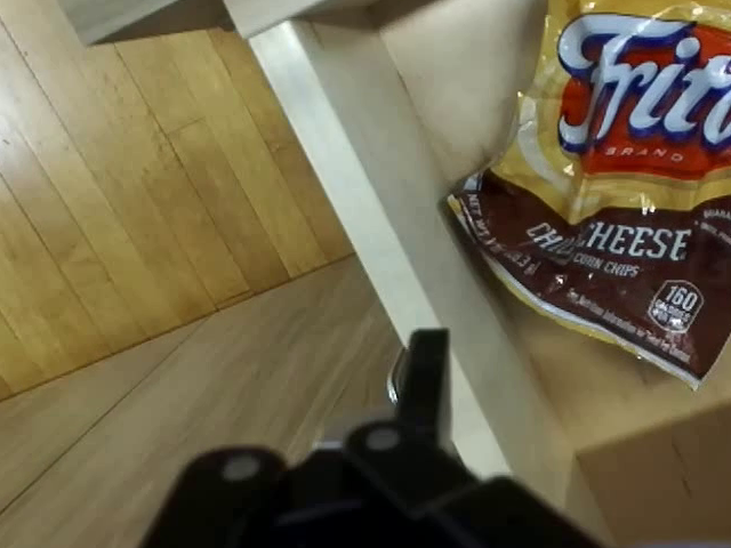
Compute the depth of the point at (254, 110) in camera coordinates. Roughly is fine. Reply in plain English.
Roughly 42 inches.

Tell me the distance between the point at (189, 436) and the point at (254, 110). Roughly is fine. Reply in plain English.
Roughly 21 inches.

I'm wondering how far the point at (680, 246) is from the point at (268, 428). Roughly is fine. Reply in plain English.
My estimate is 15 inches.

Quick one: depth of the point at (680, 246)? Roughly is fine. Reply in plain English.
It's 11 inches away.

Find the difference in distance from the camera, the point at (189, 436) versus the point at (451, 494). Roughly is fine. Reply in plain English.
22 inches.

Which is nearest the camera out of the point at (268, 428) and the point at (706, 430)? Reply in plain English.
The point at (706, 430) is closer to the camera.

